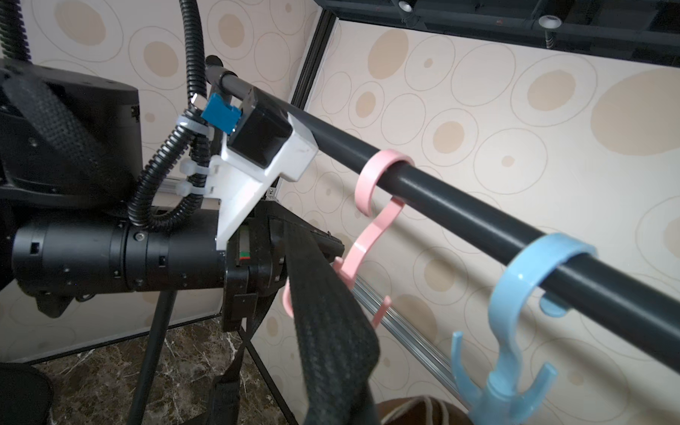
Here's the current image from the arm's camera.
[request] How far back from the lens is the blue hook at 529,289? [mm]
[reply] About 89 millimeters.
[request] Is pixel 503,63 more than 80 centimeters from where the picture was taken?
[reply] No.
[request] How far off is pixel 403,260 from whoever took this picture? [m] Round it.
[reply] About 0.53 meters.
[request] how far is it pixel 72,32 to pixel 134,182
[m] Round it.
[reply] About 0.49 meters.
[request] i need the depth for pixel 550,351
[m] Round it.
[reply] About 0.38 meters.
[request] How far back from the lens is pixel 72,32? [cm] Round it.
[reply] About 41 centimeters.
